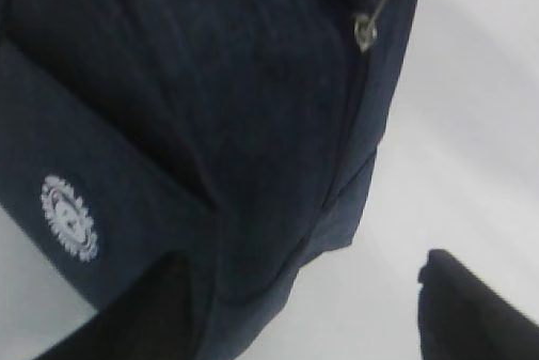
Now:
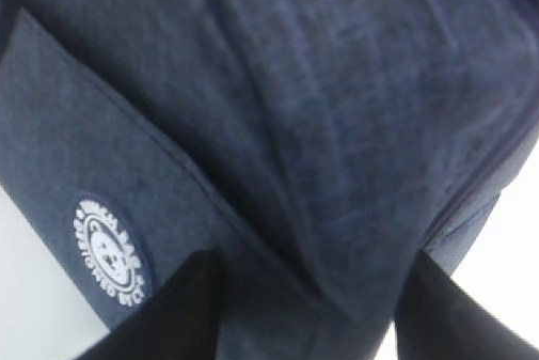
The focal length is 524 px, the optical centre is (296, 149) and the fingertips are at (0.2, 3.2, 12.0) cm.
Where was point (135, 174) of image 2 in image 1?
[83, 149]
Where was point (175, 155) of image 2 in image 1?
[108, 129]
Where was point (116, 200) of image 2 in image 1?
[72, 171]
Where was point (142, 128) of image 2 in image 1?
[83, 112]
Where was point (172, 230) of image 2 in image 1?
[112, 189]
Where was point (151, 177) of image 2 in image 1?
[94, 150]
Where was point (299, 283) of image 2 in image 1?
[205, 208]
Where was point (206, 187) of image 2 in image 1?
[133, 150]
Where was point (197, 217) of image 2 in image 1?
[129, 174]
